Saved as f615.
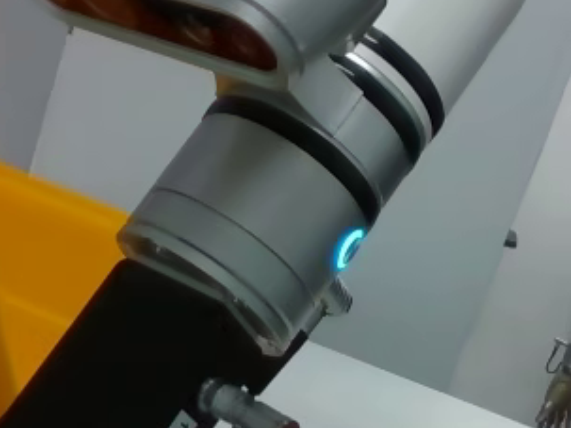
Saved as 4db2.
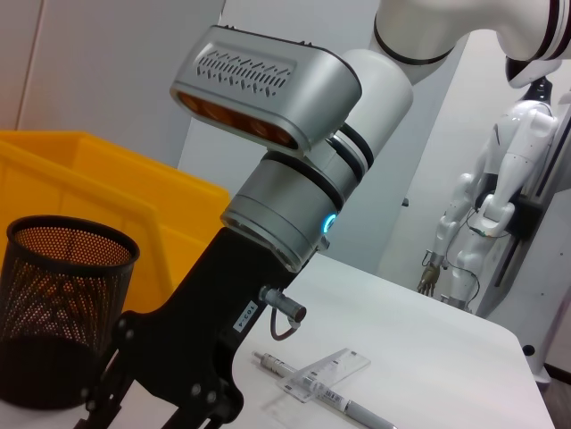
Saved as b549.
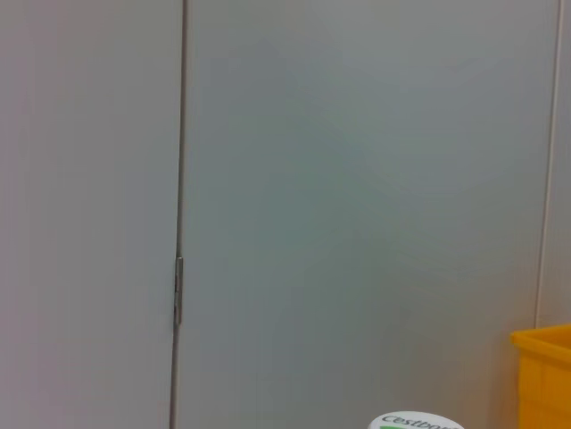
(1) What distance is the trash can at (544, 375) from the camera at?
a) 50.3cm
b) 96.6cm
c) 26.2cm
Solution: a) 50.3cm
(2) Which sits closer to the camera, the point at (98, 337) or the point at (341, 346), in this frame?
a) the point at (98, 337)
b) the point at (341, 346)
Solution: a) the point at (98, 337)
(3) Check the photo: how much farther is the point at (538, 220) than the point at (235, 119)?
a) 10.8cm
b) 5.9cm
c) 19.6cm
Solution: c) 19.6cm
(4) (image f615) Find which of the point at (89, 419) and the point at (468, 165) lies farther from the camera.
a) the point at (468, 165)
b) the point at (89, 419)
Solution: a) the point at (468, 165)
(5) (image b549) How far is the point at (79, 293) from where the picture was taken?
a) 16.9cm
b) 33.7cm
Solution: b) 33.7cm
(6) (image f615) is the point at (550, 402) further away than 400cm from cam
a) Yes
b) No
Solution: b) No
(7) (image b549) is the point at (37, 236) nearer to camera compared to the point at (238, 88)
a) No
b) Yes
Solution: b) Yes
